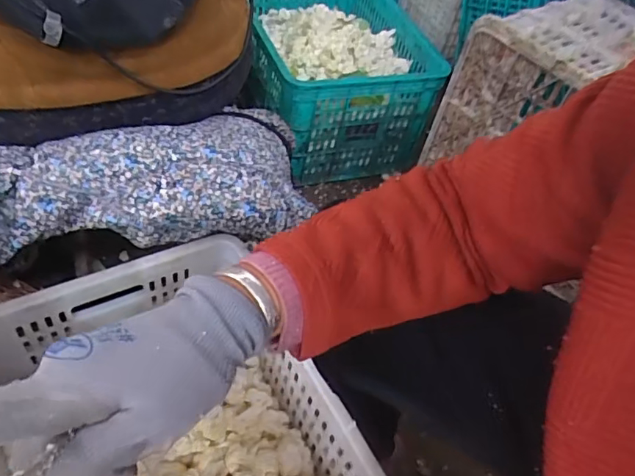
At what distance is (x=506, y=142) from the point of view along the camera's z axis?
1.036 ft

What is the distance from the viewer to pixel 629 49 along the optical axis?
0.720 metres

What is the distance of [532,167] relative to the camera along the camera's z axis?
0.285 m

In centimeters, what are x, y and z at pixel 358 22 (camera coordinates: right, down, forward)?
(9.5, -50.4, 119.3)

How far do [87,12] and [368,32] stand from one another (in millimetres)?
816

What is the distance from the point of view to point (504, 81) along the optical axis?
712 millimetres

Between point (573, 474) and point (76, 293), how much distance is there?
535 millimetres

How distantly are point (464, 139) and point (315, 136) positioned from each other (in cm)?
34.6

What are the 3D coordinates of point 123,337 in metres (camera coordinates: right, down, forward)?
(-0.092, 0.047, 0.243)

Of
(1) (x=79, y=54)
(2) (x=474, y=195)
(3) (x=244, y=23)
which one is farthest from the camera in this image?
(3) (x=244, y=23)

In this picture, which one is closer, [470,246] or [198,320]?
[198,320]

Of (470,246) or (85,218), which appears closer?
(470,246)

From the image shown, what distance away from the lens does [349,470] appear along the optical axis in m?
0.567

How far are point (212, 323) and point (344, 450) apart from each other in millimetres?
359

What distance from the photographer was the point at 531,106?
68.8 cm

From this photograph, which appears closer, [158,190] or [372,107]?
[158,190]

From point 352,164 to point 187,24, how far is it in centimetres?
67.6

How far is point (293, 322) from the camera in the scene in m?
0.298

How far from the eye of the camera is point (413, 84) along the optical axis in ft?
3.433

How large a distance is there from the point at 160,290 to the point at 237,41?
0.336 metres

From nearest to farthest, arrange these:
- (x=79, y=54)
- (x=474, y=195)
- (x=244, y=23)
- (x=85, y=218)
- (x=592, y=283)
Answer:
(x=592, y=283)
(x=474, y=195)
(x=79, y=54)
(x=85, y=218)
(x=244, y=23)

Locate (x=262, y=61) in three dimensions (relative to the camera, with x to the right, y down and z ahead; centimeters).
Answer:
(-11.8, -37.9, 109.0)

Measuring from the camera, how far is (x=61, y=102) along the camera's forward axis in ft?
1.816
